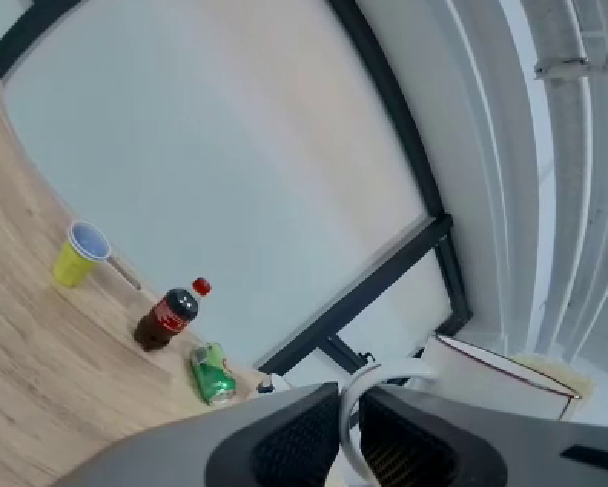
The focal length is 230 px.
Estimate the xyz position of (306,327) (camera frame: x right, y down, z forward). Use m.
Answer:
(0.003, 0.384, 1.019)

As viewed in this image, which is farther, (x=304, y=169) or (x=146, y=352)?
(x=304, y=169)

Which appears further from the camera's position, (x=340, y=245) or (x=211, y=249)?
(x=340, y=245)

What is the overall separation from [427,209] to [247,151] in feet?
2.924

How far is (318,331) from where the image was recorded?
2.991 feet

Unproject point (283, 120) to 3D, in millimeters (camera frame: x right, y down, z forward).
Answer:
(-82, -433, 791)

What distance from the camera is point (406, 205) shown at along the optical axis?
1042mm

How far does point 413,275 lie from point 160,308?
1079 mm

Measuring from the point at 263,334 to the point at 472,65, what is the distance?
4.285 ft

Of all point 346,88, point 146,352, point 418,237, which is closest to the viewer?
point 146,352

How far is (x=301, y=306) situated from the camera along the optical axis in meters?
0.988

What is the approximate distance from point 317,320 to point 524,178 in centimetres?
107.1

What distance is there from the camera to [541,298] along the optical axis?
2.980ft

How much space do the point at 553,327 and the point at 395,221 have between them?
128.9 centimetres

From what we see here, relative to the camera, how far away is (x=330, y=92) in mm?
808

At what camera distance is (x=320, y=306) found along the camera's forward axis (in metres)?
1.015

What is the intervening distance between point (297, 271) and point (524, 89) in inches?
43.00

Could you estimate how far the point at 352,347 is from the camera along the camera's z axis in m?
1.053

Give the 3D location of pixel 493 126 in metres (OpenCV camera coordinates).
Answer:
(0.683, -0.465, 0.652)

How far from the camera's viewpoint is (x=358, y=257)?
1025 mm

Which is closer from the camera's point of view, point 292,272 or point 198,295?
point 198,295

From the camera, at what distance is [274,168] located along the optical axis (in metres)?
0.827

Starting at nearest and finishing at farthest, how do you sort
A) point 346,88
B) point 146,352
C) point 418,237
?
point 146,352
point 346,88
point 418,237
